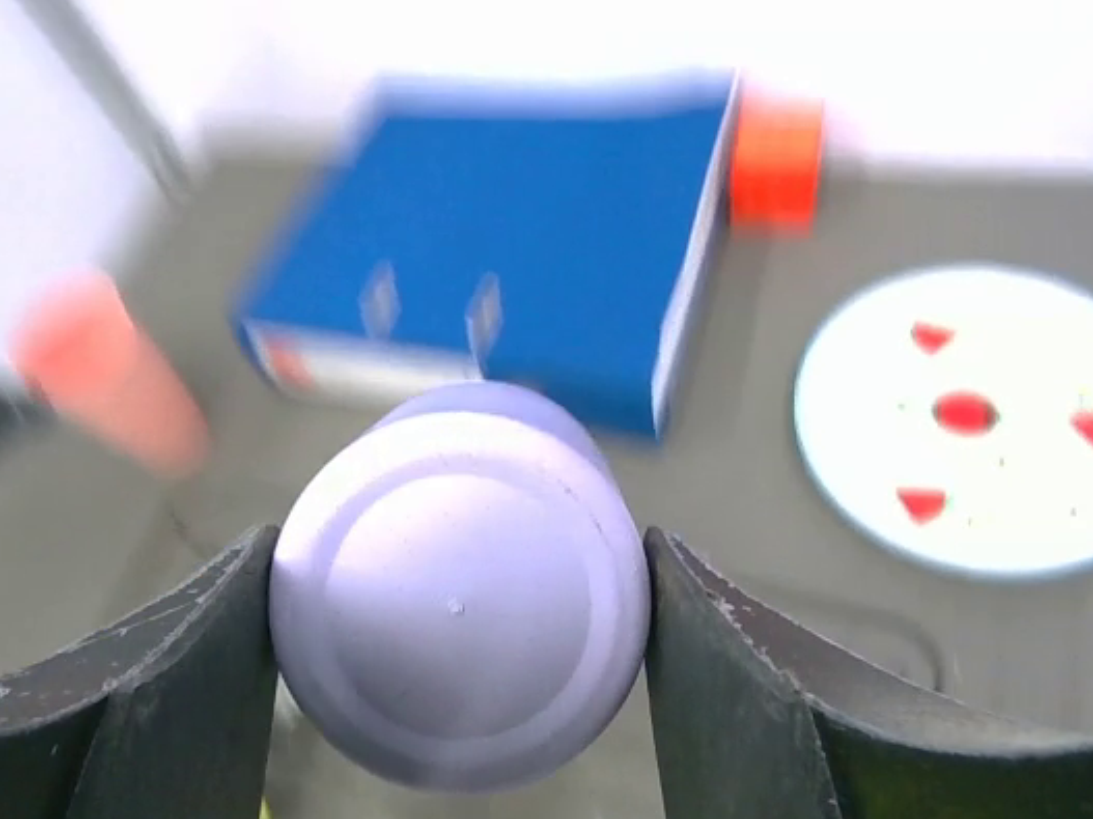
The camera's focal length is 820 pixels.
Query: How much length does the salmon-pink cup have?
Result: About 15.5 centimeters
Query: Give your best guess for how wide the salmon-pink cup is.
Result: About 7.5 centimeters
